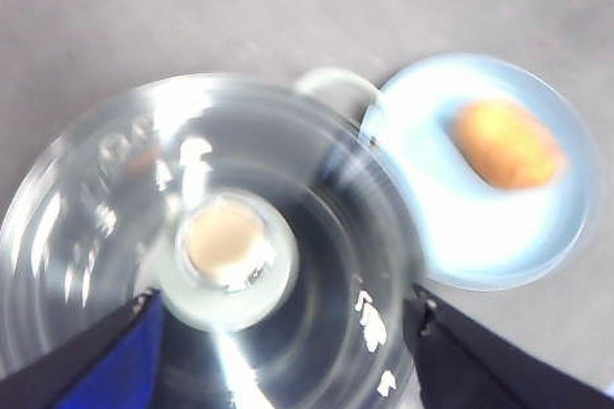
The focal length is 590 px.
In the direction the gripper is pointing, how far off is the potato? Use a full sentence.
The gripper's remaining advance to be level with the potato is 0.336 metres.
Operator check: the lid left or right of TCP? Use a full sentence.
Relative to the gripper, the lid is on the left.
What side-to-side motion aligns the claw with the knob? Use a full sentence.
In the left-right direction, the knob is displaced from the claw by 0.029 metres left.
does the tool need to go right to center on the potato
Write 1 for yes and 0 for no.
1
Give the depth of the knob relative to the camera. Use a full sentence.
The knob is at a depth of 0.281 metres.
